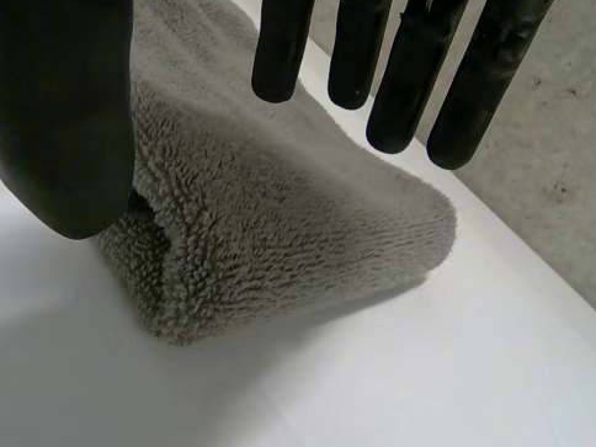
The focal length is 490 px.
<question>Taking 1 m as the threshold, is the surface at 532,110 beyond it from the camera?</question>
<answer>No.</answer>
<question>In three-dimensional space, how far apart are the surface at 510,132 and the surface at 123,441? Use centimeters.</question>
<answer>60.4 cm.</answer>
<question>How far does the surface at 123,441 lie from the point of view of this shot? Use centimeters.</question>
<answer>12.0 cm.</answer>
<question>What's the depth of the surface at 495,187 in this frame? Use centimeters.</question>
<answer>62.8 cm.</answer>
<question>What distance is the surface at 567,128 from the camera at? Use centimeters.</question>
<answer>57.8 cm.</answer>
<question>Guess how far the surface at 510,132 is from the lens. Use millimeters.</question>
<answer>610 mm.</answer>
